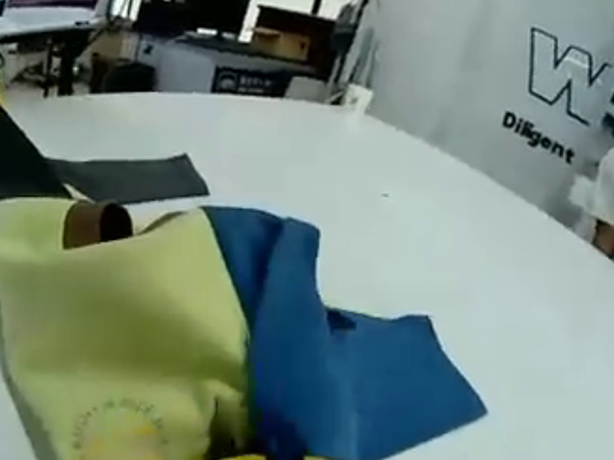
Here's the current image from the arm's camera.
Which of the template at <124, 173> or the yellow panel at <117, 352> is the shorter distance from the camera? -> yellow panel
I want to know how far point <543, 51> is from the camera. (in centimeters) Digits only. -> 209
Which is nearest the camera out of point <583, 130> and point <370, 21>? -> point <583, 130>
